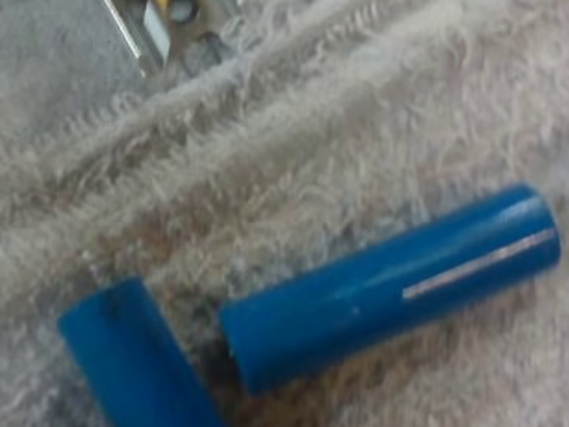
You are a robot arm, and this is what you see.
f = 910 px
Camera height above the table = 18.0 centimeters
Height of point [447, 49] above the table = 0.0 centimeters
